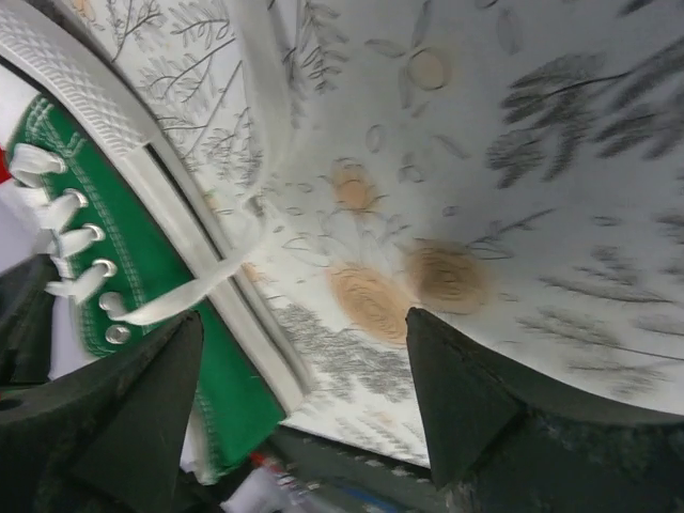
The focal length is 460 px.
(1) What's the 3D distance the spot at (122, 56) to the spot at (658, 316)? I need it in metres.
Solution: 0.193 metres
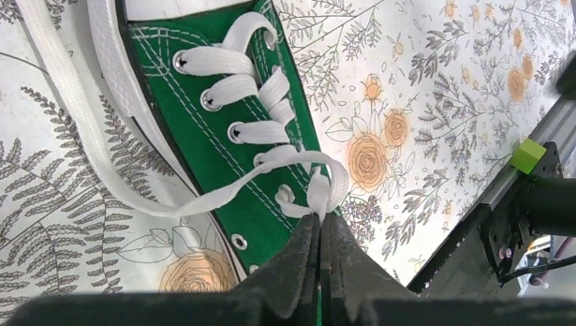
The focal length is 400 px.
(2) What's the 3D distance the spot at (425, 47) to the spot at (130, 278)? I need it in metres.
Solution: 0.283 metres
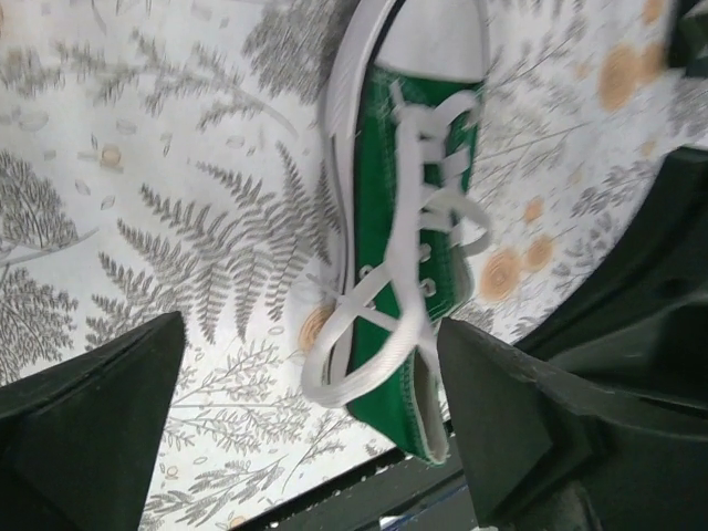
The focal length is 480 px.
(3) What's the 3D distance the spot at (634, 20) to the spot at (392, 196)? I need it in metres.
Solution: 0.266 metres
